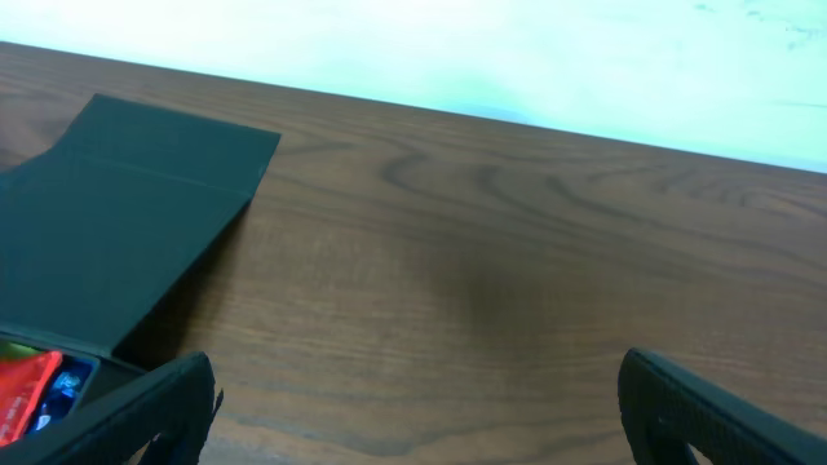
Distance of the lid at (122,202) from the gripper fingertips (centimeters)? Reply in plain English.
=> The lid at (122,202) lies roughly 37.1 cm from the fingertips.
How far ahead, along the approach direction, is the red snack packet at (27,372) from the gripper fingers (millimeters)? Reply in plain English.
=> The forward distance from the fingertips along the gripper's axis to the red snack packet at (27,372) is 128 mm.
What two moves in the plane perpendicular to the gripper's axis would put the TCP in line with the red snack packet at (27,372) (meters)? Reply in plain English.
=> To center the red snack packet at (27,372) on the tool axis, the gripper moves 0.242 m to the left and 0.119 m down.
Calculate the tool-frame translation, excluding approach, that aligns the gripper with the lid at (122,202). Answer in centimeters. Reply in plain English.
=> The alignment correction needed for the lid at (122,202) in the tool frame is 25.2 cm to the left and 5.6 cm down.
